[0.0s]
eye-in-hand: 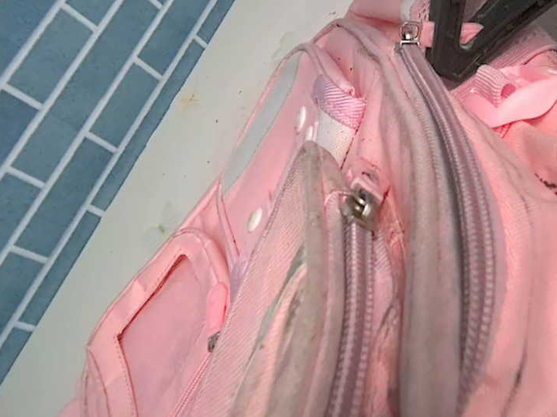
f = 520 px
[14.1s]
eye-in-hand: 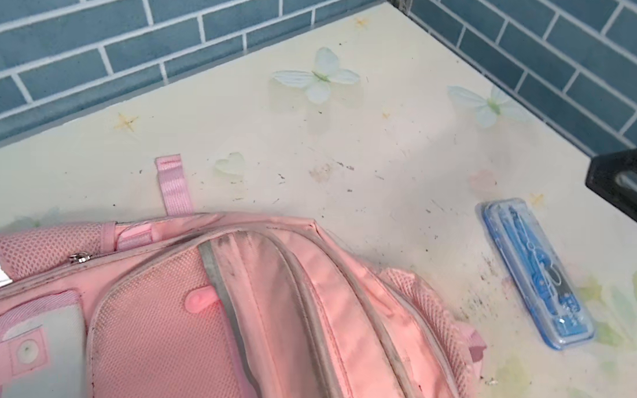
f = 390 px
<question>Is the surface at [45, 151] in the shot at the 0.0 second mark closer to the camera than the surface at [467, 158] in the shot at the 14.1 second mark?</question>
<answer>No</answer>
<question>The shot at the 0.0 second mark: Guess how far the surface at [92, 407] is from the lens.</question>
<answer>40.5 cm</answer>
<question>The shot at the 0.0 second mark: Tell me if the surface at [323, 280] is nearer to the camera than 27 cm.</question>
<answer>Yes</answer>
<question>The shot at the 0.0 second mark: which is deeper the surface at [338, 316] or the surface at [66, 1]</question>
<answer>The surface at [66, 1]</answer>
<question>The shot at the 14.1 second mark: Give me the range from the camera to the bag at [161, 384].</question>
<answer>23.0 cm</answer>
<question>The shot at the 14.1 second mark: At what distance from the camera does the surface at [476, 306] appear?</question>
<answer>37.2 cm</answer>
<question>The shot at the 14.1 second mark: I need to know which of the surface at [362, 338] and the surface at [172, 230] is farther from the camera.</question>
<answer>The surface at [172, 230]</answer>
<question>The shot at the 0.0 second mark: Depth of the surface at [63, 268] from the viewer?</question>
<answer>64.5 cm</answer>
